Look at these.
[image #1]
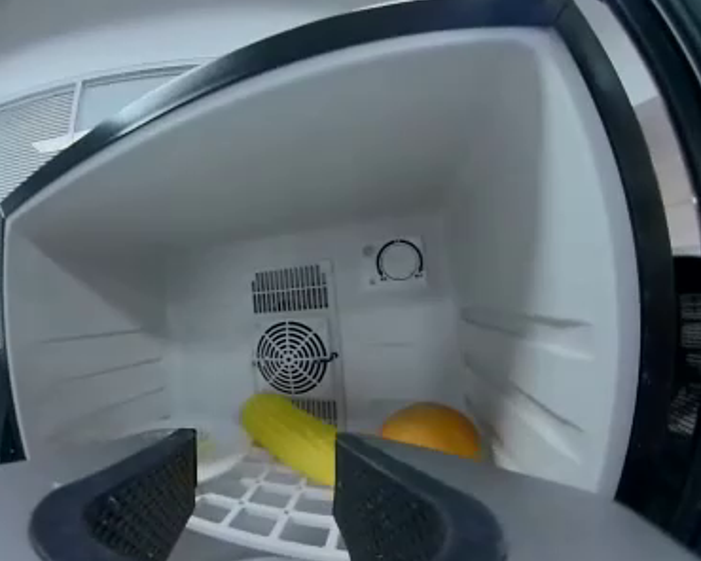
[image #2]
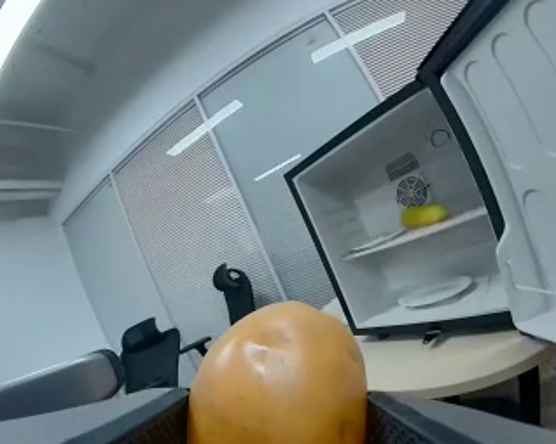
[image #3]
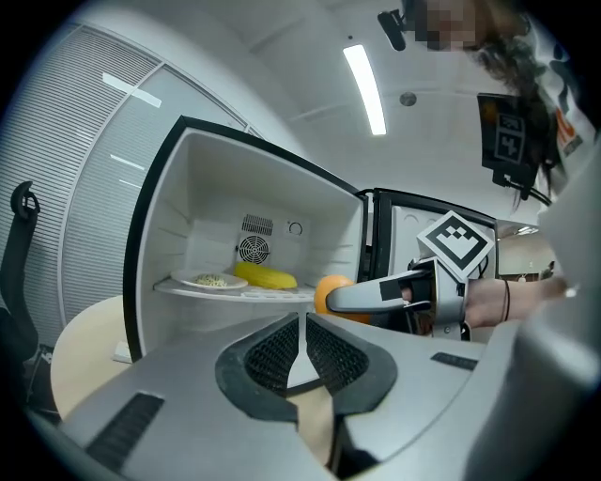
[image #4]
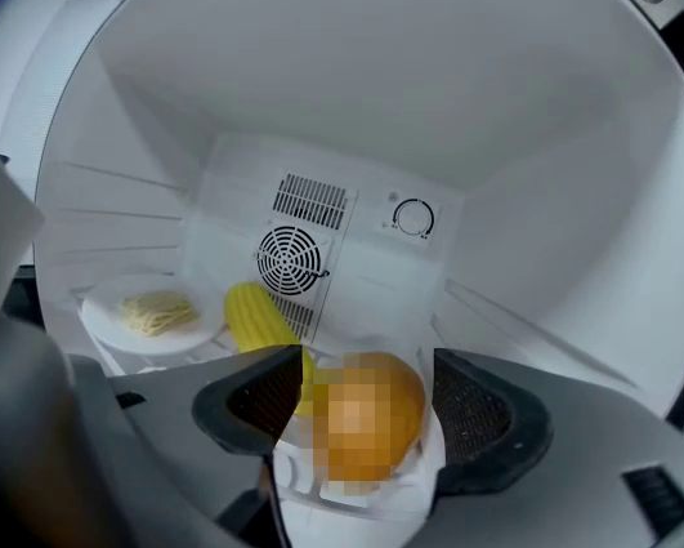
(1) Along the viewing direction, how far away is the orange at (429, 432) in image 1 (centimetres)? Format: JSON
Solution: {"value_cm": 16.8}
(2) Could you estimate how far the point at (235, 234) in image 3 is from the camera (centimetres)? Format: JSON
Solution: {"value_cm": 36.5}
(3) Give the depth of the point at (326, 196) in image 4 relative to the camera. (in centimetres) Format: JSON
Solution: {"value_cm": 21.1}
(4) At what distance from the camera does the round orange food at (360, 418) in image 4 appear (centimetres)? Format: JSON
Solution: {"value_cm": 9.5}
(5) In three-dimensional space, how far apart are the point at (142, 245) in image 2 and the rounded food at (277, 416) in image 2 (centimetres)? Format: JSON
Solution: {"value_cm": 245.0}
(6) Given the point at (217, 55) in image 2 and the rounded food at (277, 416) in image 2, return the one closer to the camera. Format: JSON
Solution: {"value": "rounded food at (277, 416) in image 2"}
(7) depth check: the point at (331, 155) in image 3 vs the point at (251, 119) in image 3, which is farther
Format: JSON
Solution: {"value": "point at (331, 155) in image 3"}
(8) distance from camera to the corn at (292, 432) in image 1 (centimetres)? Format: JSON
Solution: {"value_cm": 21.8}
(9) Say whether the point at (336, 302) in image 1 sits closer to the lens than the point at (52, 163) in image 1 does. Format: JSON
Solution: {"value": false}
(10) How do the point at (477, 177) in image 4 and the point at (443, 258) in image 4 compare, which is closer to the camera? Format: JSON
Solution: {"value": "point at (477, 177) in image 4"}
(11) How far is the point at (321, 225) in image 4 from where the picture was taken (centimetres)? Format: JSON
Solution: {"value_cm": 21.7}
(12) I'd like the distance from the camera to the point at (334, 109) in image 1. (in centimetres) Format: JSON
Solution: {"value_cm": 12.2}
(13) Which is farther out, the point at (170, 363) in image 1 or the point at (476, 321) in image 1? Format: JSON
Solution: {"value": "point at (170, 363) in image 1"}
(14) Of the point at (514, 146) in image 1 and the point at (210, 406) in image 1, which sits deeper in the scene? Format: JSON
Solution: {"value": "point at (210, 406) in image 1"}
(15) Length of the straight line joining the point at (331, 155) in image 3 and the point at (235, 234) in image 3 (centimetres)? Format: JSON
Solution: {"value_cm": 328.3}
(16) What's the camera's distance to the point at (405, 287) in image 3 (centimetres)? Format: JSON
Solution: {"value_cm": 11.6}
